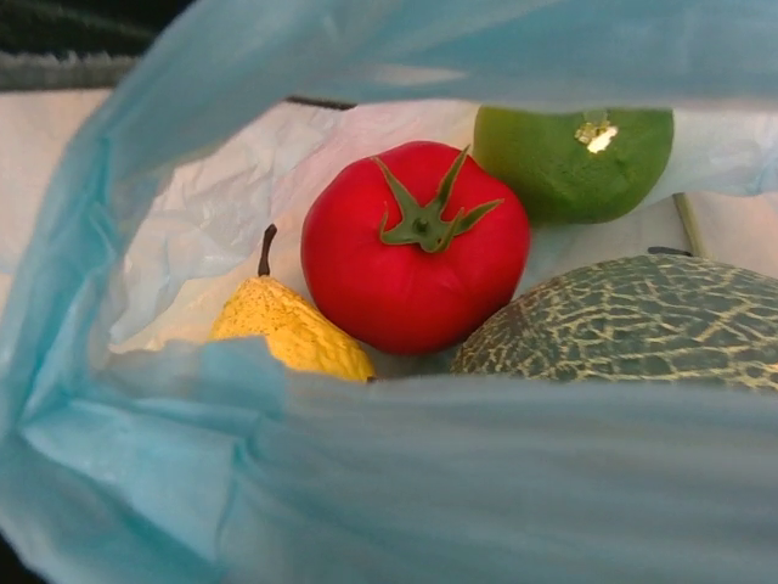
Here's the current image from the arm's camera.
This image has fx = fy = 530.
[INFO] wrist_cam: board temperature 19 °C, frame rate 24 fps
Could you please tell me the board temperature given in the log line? 19 °C
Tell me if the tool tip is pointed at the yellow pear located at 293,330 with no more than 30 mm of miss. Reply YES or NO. YES
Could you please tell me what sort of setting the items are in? They appear to be inside or seen through the opening of a thin, pale blue bag, with whitish crinkled material beneath them.
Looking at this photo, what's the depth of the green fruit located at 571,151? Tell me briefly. Roughly 189 mm.
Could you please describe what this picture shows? A red tomato, a yellow pear, a netted melon and a round green fruit are seen through the opening of a pale blue plastic bag.
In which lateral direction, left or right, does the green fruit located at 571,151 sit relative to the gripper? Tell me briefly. right
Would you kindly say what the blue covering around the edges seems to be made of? Thin, translucent plastic
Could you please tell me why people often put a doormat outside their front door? It lets people wipe dirt and moisture off their shoes before going inside.
